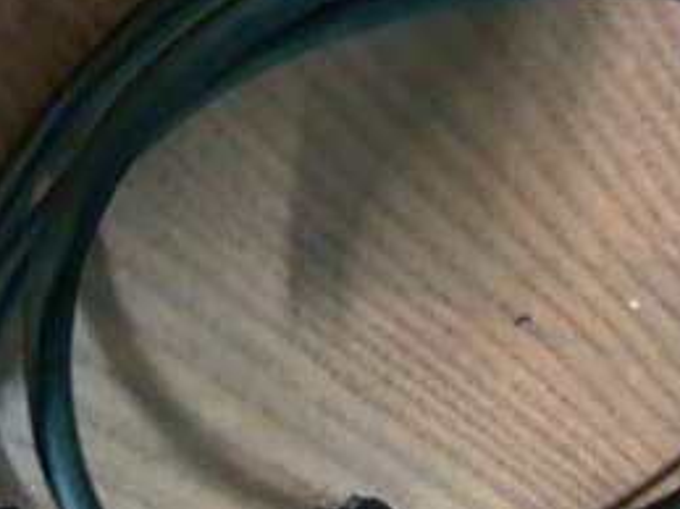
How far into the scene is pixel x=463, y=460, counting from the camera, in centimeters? 15.3 cm.
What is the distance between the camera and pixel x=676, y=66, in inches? 5.3 in.
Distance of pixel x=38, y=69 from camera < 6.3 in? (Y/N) Y.
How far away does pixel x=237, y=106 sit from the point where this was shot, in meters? 0.102 m.
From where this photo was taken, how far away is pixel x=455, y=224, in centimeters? 12.8 cm.
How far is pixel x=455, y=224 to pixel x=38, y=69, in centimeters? 6.4 cm.
